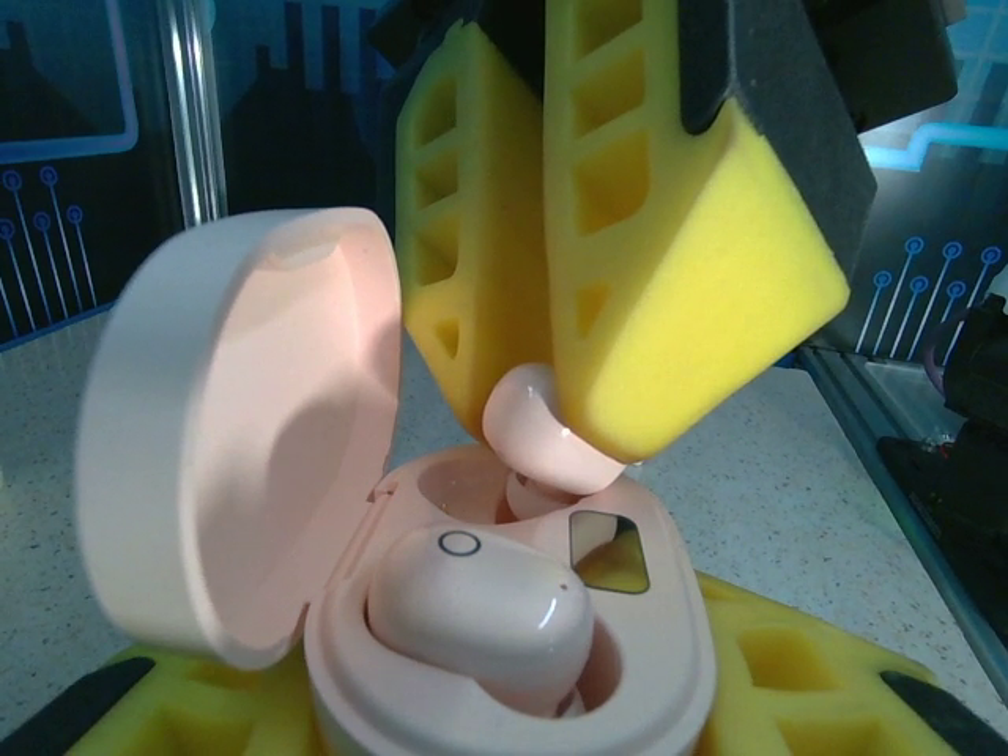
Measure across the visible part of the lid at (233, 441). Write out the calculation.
Actual span ≈ 3.6 cm
Opposite edges: (199, 651), (272, 211)
Span in the image = √((272 − 199)² + (651 − 211)²) = 446 px
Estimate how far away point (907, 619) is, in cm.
32.5
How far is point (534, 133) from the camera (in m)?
0.099
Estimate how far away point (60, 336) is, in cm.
54.8
